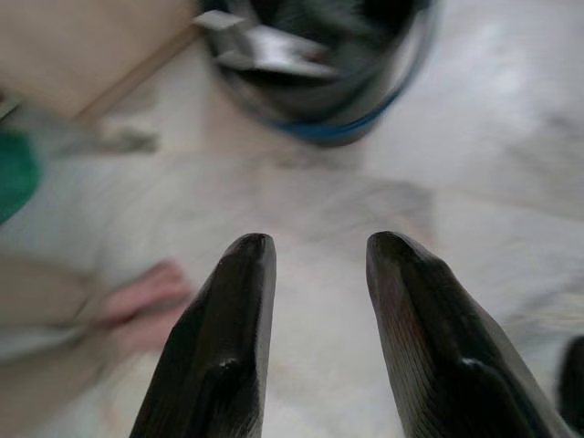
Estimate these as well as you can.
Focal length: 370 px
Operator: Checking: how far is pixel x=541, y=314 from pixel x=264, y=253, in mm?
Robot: 648 mm
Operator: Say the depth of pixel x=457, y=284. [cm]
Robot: 7.1 cm
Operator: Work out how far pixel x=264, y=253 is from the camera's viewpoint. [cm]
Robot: 8.3 cm
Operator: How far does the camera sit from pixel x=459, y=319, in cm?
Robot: 6.1 cm
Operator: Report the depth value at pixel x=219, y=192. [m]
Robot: 0.771 m
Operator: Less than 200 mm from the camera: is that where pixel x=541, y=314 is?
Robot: No
